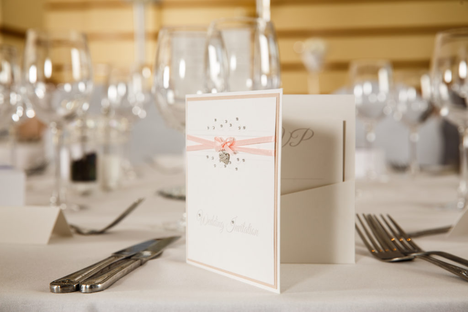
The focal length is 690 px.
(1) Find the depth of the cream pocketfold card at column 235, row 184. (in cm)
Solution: Somewhere near 67.6 cm.
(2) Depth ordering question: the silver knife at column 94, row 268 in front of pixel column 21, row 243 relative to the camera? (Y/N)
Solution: Y
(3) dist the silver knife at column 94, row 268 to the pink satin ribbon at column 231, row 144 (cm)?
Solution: Roughly 17.7 cm.
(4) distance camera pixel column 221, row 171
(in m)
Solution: I'd say 0.691 m.
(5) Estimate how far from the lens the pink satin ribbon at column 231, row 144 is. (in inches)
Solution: Roughly 26.6 in.
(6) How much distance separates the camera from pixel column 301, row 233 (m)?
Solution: Approximately 0.718 m.
